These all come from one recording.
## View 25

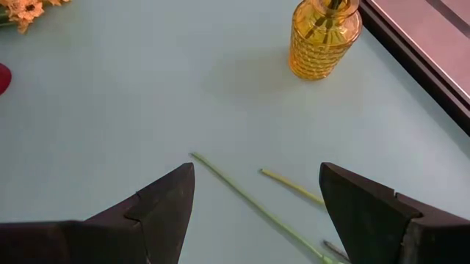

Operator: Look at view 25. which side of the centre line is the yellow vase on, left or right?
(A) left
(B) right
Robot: (B) right
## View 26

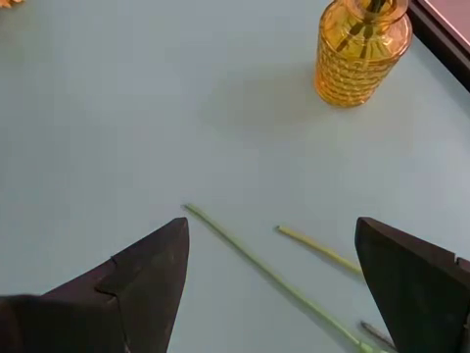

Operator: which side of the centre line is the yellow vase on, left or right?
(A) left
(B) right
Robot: (B) right
